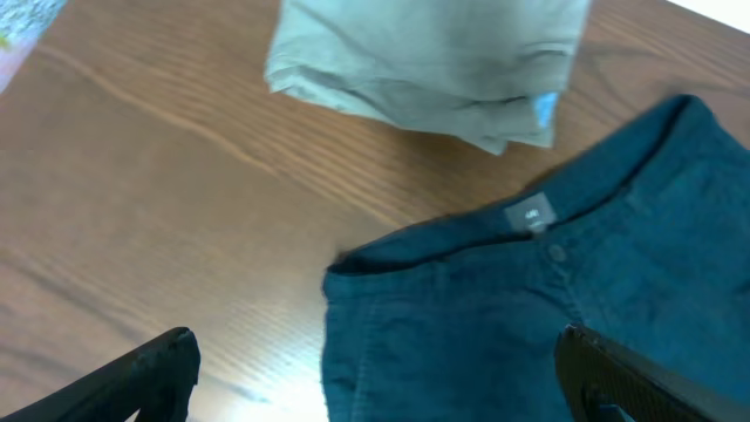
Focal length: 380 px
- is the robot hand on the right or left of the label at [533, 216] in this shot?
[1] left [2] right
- 1
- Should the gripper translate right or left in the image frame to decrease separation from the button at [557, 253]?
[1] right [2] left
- 1
